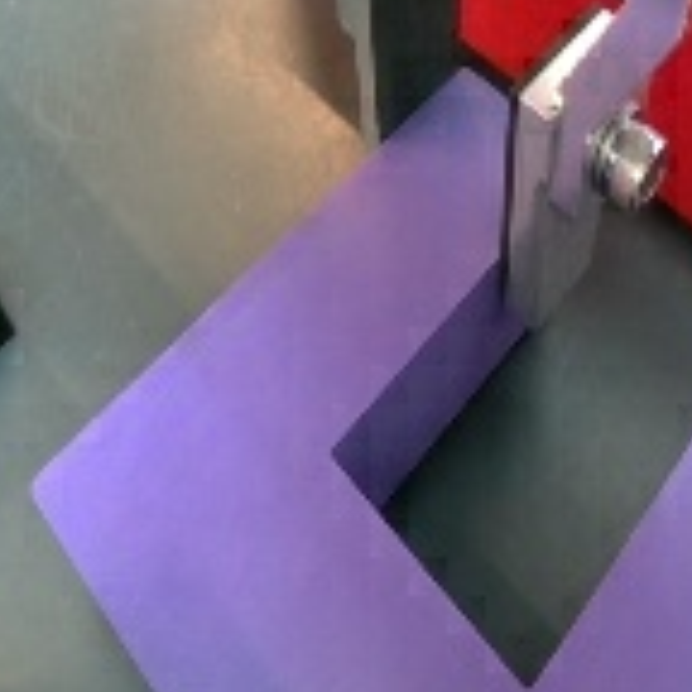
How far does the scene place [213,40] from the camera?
208 mm

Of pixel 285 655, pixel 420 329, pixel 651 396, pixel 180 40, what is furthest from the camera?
pixel 180 40

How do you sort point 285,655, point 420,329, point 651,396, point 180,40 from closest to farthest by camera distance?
point 285,655, point 420,329, point 651,396, point 180,40

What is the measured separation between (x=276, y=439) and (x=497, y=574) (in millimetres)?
48

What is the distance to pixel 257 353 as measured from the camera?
13.2 cm

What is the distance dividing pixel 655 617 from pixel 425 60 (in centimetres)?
9.2

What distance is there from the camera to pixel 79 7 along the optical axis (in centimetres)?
21.7

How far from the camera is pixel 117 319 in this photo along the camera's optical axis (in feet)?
0.560

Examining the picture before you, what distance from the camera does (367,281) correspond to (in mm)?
137

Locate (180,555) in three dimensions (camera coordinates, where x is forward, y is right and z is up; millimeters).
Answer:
(117, -25, -24)

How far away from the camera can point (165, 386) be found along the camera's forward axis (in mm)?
131

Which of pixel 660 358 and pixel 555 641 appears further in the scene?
pixel 660 358

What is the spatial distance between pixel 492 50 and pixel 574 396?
7.6 centimetres

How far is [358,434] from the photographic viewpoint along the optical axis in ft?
0.419

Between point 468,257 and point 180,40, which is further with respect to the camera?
point 180,40

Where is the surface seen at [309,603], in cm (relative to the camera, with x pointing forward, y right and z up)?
(11.2, -0.5, -2.9)

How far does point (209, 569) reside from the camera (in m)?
0.115

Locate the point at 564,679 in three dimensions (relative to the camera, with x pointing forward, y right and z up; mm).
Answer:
(103, 31, -36)

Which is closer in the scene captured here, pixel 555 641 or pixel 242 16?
pixel 555 641

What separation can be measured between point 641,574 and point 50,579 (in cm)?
10.7

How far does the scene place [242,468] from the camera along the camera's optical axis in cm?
12.2

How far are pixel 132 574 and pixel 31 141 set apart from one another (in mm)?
111
